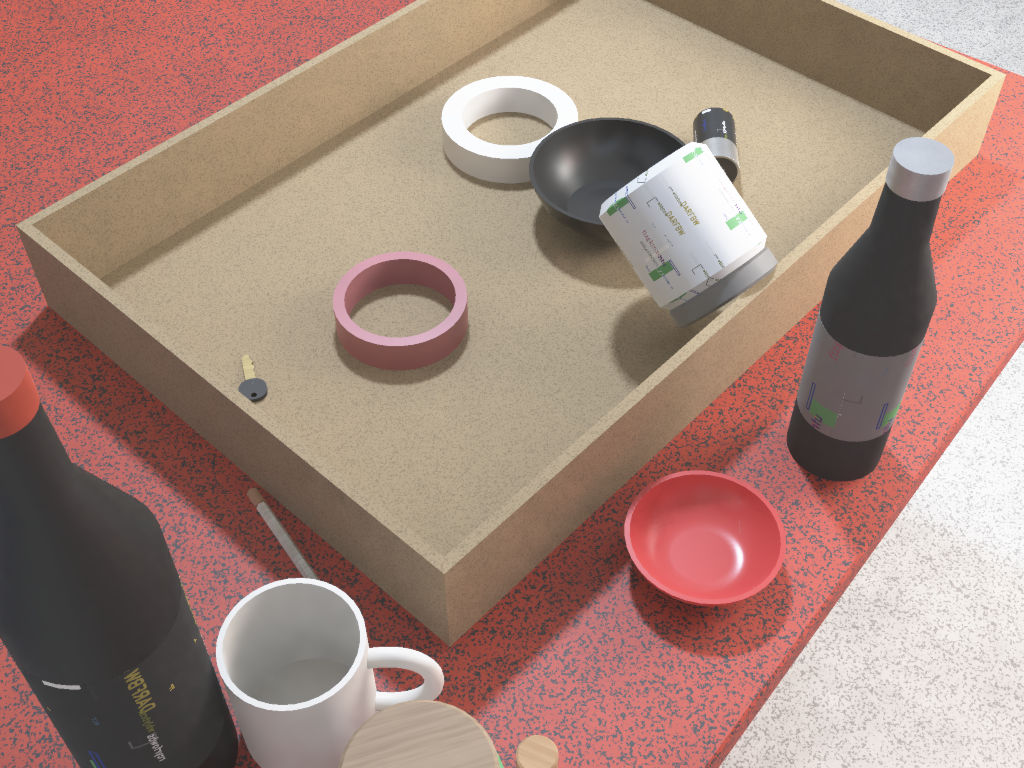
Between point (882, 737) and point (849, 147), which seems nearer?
point (849, 147)

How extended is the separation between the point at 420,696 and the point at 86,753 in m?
0.165

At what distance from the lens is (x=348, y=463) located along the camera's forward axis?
0.775 meters

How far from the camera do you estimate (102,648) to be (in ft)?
1.636

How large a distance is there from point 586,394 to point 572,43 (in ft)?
1.337

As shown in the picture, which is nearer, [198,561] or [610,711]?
[610,711]

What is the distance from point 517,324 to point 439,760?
378mm

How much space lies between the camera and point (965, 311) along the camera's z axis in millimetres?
868

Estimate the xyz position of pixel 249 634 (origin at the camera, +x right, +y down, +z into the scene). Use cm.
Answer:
(-13.6, 12.9, 63.6)

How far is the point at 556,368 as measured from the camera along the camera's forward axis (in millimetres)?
828

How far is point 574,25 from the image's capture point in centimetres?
110.1

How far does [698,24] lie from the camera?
110.0cm

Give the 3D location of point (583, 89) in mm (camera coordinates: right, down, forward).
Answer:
(60, -248, 1037)

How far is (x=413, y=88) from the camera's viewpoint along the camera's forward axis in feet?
3.407

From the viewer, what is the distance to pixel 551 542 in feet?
2.385

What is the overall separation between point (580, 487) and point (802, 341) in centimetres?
22.6

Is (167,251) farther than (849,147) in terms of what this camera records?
No
